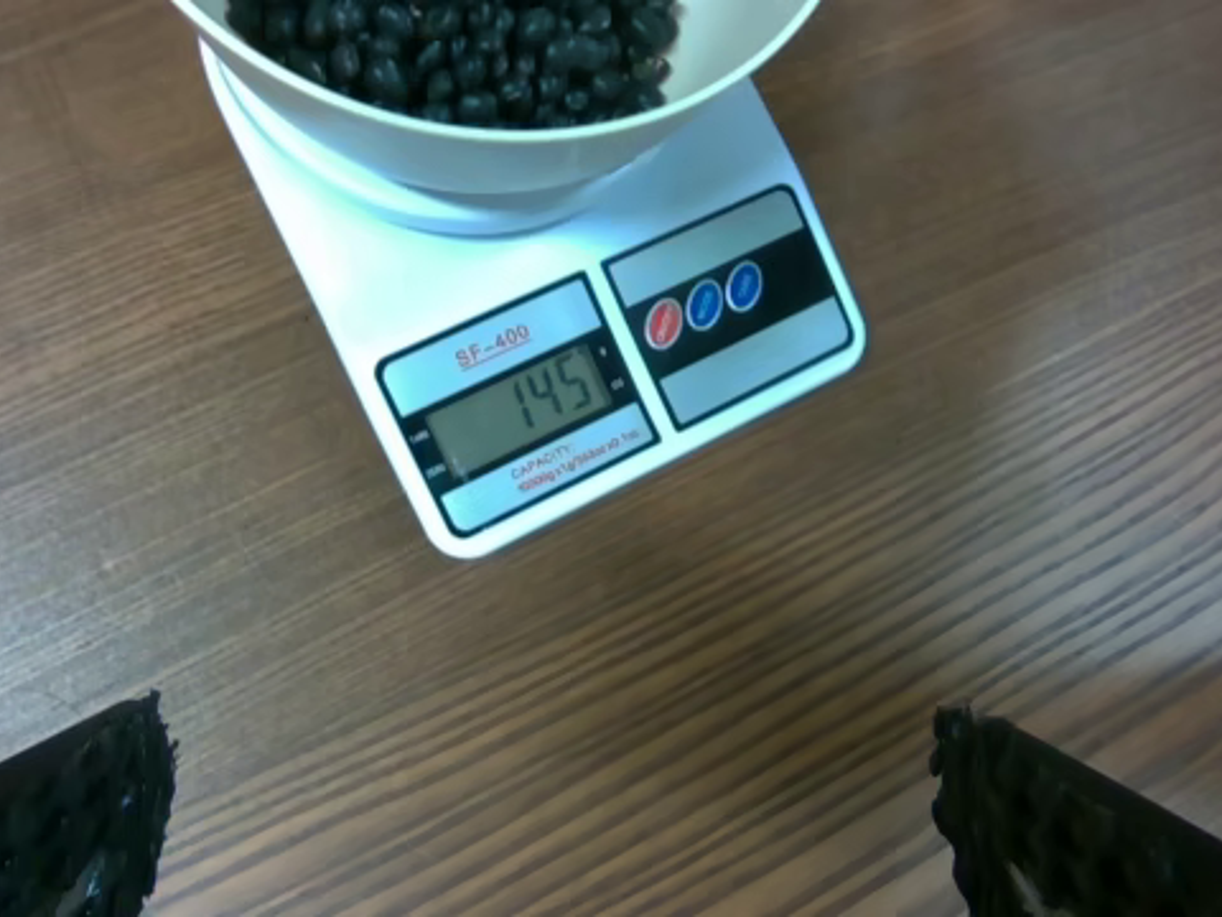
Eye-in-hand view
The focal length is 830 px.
Of the bean-filled bowl at (482, 98) and the scale at (579, 327), the one farther from the camera is the scale.
A grasp on the display at (551, 396) requires a jaw opening of about 2 centimetres.
At its longest, the display at (551, 396) measures roughly 5 centimetres.
